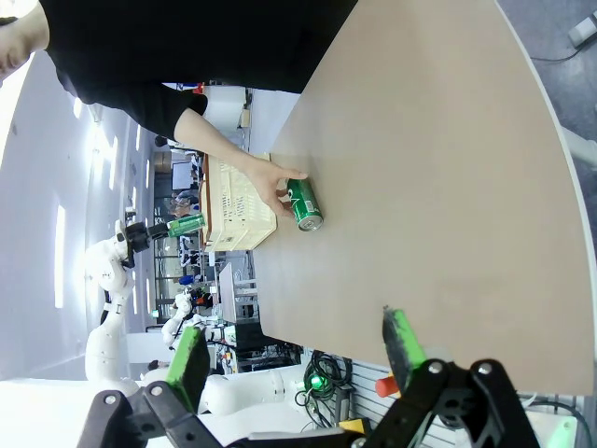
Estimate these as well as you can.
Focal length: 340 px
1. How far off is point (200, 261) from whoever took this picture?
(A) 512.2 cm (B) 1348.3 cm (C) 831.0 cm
(A)
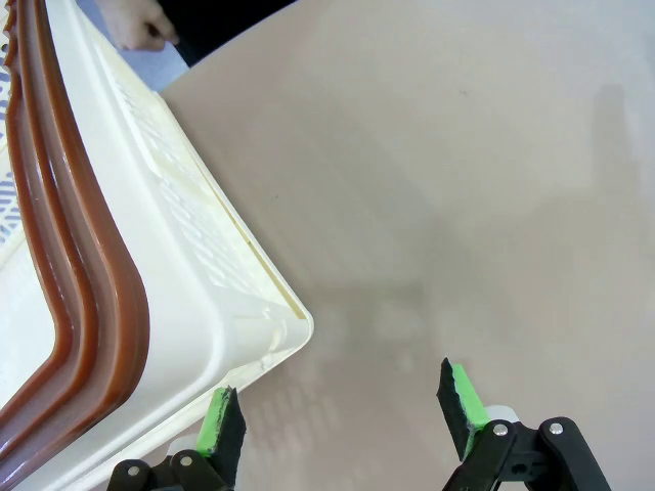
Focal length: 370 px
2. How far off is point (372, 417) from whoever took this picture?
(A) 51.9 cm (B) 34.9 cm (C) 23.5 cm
(C)
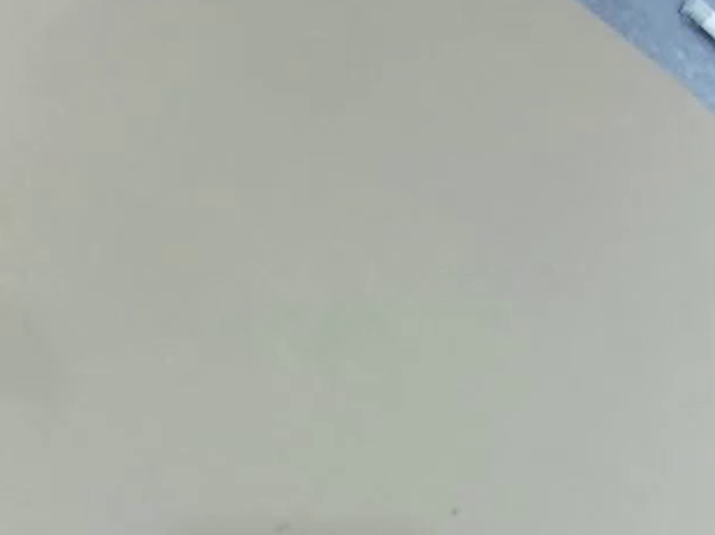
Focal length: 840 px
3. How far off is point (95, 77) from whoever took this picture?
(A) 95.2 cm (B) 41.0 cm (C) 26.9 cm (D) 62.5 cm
(C)
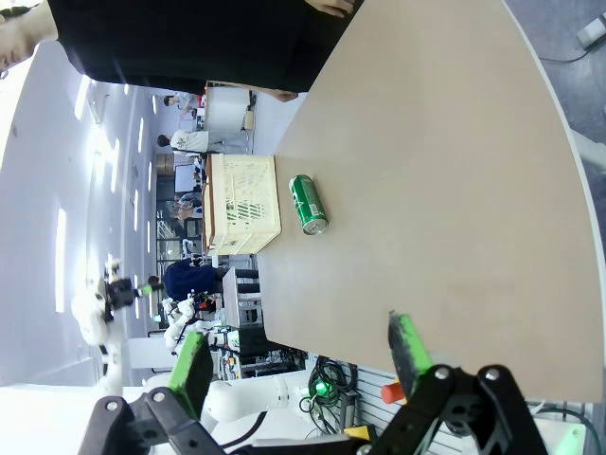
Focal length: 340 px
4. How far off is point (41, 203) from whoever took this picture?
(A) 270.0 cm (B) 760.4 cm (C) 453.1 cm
(A)
